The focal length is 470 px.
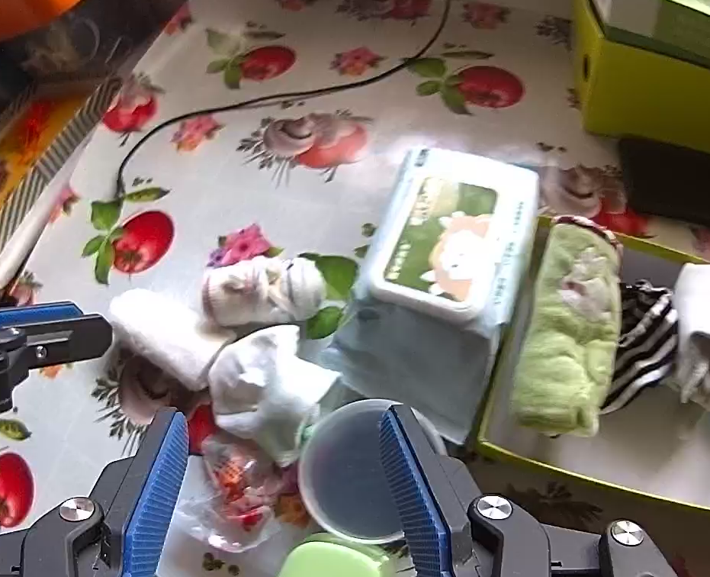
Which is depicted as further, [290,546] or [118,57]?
[118,57]

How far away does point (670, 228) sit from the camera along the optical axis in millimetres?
307

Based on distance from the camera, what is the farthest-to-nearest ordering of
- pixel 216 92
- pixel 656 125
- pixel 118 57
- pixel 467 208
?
pixel 118 57
pixel 216 92
pixel 656 125
pixel 467 208

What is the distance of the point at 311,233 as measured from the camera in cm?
35.6

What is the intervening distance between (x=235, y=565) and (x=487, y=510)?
0.231 m

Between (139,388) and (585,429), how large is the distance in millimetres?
298

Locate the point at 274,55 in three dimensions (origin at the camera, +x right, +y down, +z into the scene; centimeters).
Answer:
(-8.5, -27.0, 49.0)

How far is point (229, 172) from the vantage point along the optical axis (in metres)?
0.406

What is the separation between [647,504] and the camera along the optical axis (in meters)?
0.223

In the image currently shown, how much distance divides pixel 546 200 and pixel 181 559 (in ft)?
1.187

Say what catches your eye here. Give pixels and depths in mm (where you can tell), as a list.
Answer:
- black case (693, 188)
- crinkled wrapper (236, 480): 248 mm
- white sock (708, 312)
- yellow-green tray (656, 482): 225 mm
- yellow box (692, 73)
- green towel (563, 341): 226 mm

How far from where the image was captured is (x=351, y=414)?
22.4cm

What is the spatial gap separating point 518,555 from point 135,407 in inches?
12.21

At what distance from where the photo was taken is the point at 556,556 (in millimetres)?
72

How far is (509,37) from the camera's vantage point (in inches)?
17.53

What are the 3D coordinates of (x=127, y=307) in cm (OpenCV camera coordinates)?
(-16.8, 1.4, 31.9)

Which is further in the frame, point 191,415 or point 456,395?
point 191,415

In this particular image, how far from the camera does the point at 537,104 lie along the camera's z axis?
0.389 meters
